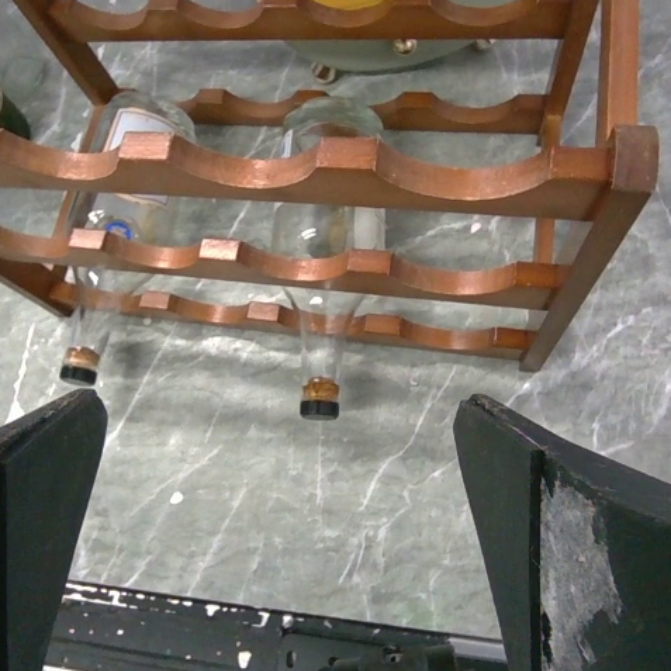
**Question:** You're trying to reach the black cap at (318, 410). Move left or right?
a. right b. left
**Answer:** a

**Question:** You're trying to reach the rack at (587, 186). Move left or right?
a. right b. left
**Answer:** a

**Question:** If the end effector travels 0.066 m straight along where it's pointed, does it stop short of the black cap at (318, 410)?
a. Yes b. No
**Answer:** a

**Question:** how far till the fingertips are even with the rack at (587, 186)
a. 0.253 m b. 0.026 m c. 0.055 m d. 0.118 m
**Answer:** d

